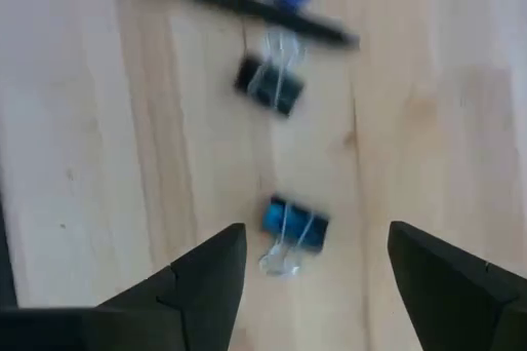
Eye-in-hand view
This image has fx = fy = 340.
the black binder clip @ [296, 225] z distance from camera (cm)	17
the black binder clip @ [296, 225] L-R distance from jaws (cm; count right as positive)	-1
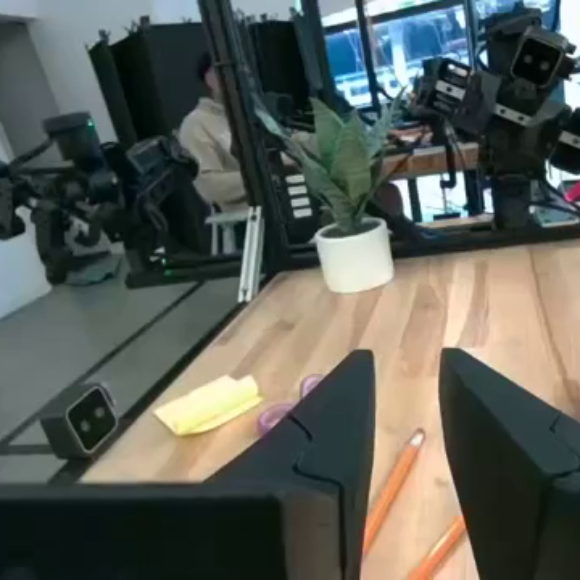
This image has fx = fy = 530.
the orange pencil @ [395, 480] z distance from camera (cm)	34
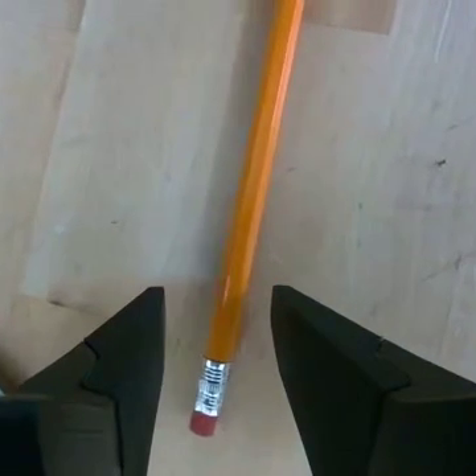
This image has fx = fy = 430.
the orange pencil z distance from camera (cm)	11
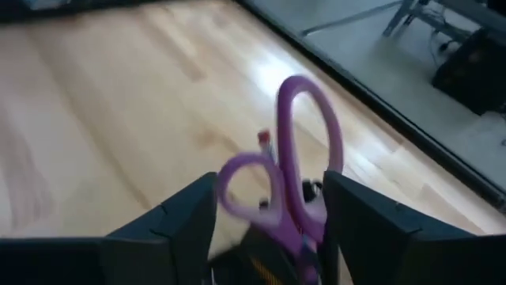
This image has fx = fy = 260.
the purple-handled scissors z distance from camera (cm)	14
